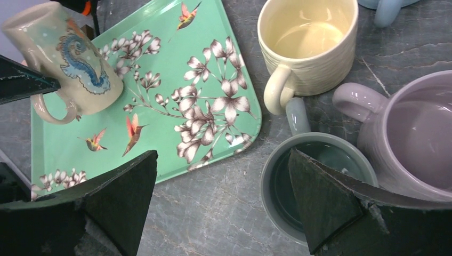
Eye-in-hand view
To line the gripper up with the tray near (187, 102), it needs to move 2.1 inches to the left.
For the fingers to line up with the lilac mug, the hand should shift 7.5 inches to the right.
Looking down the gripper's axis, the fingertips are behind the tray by 6.5 inches.
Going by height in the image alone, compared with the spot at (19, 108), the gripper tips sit lower.
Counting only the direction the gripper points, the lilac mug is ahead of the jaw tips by 2.6 inches.
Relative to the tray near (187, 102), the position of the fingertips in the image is lower.
